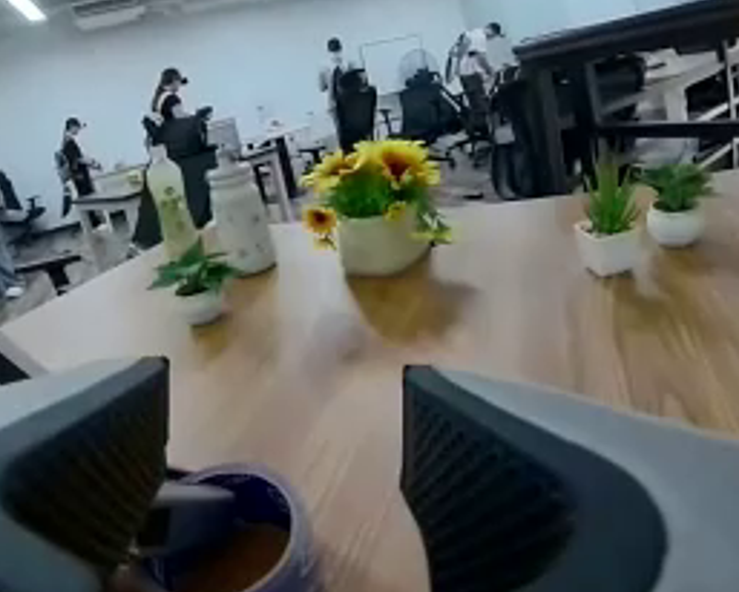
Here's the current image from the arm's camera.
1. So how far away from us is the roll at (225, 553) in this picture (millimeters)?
244
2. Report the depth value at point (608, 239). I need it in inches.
16.7
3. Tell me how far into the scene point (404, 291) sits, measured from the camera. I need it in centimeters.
51.5
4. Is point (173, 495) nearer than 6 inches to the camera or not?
No.
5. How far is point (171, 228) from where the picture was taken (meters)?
0.716
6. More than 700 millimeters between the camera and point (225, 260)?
No.
